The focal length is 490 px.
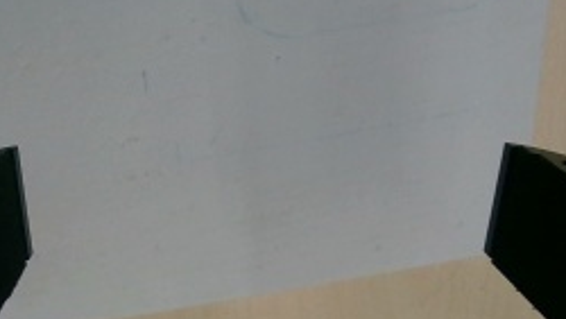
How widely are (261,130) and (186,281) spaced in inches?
5.16

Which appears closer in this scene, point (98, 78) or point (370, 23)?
point (98, 78)

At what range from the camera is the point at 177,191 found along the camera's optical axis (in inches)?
13.22

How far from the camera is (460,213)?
402 millimetres

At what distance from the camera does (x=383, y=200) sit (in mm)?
381

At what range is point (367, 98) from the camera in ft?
1.126

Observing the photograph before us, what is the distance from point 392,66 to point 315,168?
0.086 metres

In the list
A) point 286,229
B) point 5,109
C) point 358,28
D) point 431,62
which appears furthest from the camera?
point 286,229

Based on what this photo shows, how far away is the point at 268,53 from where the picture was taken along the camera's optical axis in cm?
31.2

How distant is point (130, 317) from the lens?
1.251ft

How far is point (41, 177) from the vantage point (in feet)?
1.010

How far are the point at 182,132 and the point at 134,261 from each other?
0.106 metres

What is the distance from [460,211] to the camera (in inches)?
15.81

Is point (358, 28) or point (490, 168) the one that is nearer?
point (358, 28)

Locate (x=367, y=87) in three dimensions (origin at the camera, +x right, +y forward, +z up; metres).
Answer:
(0.055, 0.339, 0.049)

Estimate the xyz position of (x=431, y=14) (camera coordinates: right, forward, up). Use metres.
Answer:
(0.093, 0.329, 0.094)

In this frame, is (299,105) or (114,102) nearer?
(114,102)

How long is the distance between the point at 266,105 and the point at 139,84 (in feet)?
0.275

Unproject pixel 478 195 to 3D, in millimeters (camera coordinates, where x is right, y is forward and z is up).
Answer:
(144, 398, -26)

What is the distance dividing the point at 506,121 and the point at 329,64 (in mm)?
141

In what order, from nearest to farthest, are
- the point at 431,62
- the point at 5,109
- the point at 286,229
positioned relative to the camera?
the point at 5,109
the point at 431,62
the point at 286,229

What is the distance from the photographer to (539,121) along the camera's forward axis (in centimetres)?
39.2
